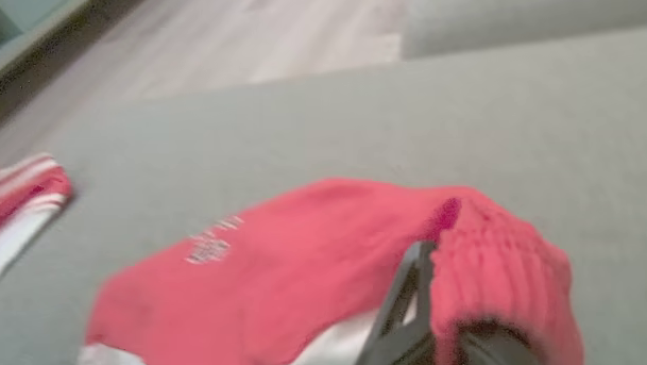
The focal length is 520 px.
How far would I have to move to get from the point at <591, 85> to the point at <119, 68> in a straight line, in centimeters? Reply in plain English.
Between the point at <591, 85> and the point at <119, 68>, the distance is 195.5 cm.
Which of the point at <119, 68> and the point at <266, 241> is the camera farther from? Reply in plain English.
Between the point at <119, 68> and the point at <266, 241>, the greater distance from the camera belongs to the point at <119, 68>.
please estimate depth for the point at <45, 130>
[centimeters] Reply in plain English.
In this image, the depth of the point at <45, 130> is roughly 188.7 cm.
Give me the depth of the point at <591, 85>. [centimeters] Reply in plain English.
Along the camera's viewing axis, the point at <591, 85> is 28.6 cm out.
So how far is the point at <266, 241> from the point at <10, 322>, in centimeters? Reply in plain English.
Between the point at <266, 241> and the point at <10, 322>, the distance is 25.2 cm.
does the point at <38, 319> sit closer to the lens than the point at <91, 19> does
Yep.
